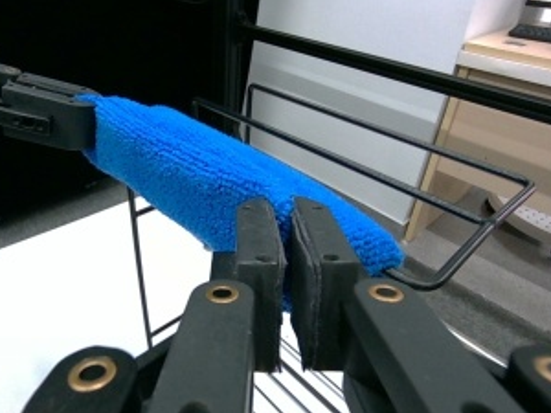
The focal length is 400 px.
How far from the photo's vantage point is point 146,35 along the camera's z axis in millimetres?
1373

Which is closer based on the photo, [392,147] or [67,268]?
[67,268]

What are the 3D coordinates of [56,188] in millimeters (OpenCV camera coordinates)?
(-859, -72, 1493)

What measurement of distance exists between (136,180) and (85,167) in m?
1.54

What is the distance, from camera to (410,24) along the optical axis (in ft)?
4.13

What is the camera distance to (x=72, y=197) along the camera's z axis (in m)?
1.62

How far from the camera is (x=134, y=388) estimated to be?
5.4cm

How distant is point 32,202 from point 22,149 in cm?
22.5

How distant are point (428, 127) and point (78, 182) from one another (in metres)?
1.32

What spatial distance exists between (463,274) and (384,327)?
61.22 inches

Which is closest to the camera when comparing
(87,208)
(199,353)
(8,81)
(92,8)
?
(199,353)

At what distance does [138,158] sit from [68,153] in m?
1.50

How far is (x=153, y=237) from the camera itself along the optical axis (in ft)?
1.77

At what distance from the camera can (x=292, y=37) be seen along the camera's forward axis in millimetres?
1229

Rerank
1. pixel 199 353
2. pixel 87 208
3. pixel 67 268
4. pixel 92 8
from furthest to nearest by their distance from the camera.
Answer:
pixel 87 208, pixel 92 8, pixel 67 268, pixel 199 353

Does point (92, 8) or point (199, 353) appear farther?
point (92, 8)

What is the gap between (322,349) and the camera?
0.08m

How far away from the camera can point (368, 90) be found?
4.720ft

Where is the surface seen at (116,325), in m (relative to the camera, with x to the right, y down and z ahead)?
(-0.170, 0.128, 0.414)

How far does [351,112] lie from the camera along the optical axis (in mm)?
1519

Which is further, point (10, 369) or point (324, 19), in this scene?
point (324, 19)

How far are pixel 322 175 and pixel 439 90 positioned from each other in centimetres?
75.0

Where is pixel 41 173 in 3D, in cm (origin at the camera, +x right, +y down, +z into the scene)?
(-87.5, -12.3, 142.0)
